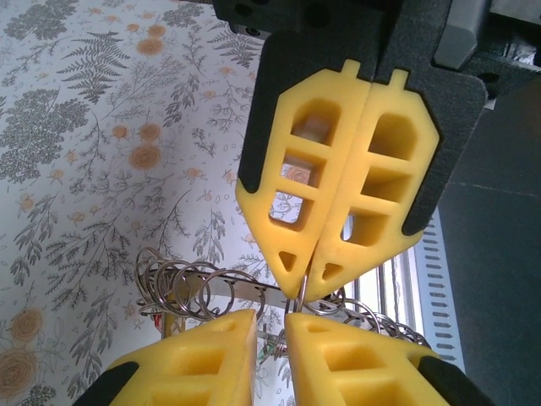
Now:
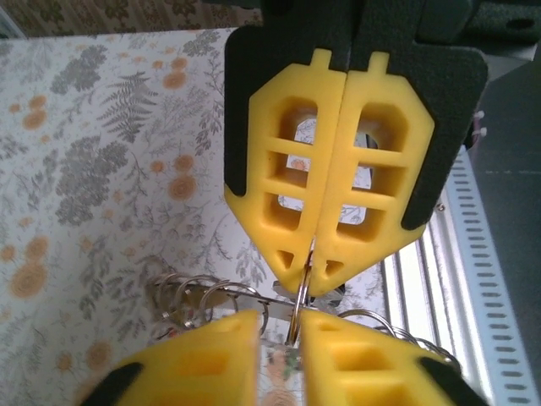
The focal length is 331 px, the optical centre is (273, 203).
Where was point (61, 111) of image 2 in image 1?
[15, 56]
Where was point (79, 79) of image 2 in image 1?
[41, 26]
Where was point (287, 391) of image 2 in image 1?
hidden
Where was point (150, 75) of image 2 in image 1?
[123, 37]
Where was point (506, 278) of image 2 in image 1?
[453, 281]
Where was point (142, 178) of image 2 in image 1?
[101, 142]
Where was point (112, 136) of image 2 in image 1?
[72, 93]
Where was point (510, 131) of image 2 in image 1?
[469, 147]
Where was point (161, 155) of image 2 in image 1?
[126, 120]
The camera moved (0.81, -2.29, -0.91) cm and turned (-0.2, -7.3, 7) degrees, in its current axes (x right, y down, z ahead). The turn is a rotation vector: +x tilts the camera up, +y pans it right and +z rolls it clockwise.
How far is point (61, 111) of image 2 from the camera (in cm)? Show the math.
Same point in image 1: (15, 56)
Lens distortion: small
Without the rotation = (15, 56) rotated by (0.2, 7.3, -7) degrees = (63, 95)
Parallax in y = 95 - 111 = -16 px
Pixels from centre = 95 - 203 = -108 px
Depth = (focal length × move down - pixels from centre × move ahead) / parallax = (331 × (-2.29) - (-108) × (-0.91)) / (-16) = (-757.99 - 98.28) / (-16) = -856.27 / (-16) = 53.5 cm
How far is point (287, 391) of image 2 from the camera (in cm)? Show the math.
Same point in image 1: hidden, so can't triangulate
Estimated depth ≈ 32.9 cm
